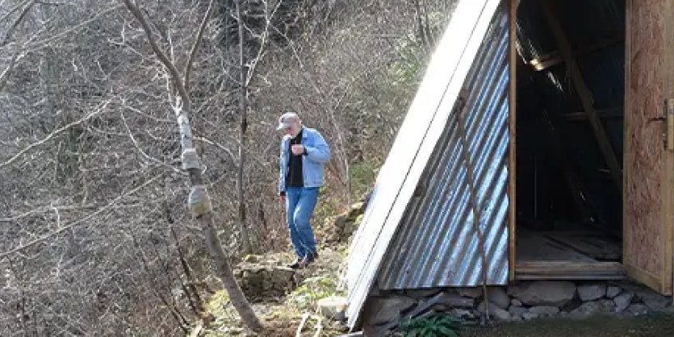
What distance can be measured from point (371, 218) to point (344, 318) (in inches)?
58.4

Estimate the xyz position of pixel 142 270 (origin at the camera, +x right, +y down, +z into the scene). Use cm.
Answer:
(-315, 166, 1080)

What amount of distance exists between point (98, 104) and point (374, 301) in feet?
15.5

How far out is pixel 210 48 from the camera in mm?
15056

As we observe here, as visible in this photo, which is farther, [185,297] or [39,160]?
[39,160]

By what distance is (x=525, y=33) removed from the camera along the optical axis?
750 cm

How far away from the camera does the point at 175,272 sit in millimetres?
10822

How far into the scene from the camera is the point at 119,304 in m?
10.9

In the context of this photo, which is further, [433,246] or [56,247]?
[56,247]

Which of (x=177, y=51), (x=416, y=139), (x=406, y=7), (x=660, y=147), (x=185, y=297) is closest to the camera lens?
(x=660, y=147)

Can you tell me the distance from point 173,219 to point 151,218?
58 cm

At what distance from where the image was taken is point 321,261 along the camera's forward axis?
7.74 metres

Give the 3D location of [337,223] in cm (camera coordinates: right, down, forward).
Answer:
(2, 84, 991)

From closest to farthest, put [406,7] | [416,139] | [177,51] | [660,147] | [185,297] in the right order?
[660,147], [416,139], [185,297], [177,51], [406,7]

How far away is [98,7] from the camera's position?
692cm

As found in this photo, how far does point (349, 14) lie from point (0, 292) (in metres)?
11.3

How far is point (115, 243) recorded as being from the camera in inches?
433

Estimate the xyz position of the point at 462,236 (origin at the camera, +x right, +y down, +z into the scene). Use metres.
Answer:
(0.94, 0.51, 4.79)

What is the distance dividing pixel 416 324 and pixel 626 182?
2014 millimetres

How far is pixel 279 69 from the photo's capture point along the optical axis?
641 inches

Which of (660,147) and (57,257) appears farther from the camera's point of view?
(57,257)

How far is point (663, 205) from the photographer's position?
4.27 meters

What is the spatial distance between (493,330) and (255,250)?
22.4 feet
